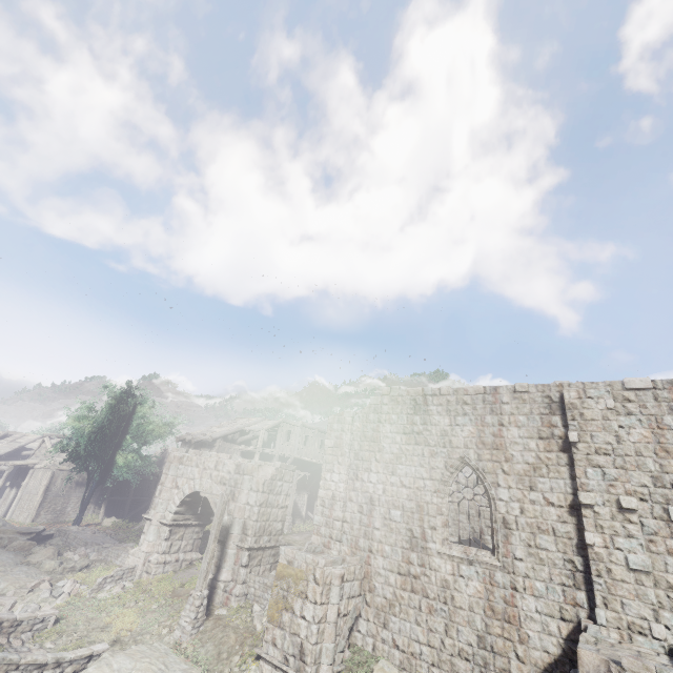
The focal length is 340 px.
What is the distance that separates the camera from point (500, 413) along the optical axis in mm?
12633

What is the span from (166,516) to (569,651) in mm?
18055

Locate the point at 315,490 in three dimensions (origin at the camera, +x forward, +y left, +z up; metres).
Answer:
(34.38, 2.09, -15.74)

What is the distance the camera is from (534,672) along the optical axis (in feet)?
30.8

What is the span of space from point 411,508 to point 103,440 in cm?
3031

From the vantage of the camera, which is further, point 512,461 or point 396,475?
point 396,475

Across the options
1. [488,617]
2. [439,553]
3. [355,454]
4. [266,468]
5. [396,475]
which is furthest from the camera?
[266,468]

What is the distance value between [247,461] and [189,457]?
14.2 feet

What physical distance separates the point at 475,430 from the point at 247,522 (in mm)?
11326

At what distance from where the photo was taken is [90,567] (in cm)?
1861

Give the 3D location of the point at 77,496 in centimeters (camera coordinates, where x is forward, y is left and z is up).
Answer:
(3503, 2699, -1669)

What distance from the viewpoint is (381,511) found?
44.4ft

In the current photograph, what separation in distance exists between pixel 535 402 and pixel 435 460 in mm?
4266

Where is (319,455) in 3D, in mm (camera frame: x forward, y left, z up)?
(32031, 1652, -11361)

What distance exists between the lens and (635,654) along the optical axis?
7.69 meters

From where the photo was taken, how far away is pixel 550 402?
11.9 meters

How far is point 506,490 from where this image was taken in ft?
37.9

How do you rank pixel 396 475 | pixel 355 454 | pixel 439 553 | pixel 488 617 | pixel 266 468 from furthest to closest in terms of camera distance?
pixel 266 468
pixel 355 454
pixel 396 475
pixel 439 553
pixel 488 617

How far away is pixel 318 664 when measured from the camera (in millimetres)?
10391

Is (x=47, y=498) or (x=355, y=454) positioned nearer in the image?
(x=355, y=454)

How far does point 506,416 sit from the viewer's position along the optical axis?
40.9 ft

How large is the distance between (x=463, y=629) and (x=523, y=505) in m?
4.28

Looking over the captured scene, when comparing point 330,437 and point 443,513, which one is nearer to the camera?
point 443,513
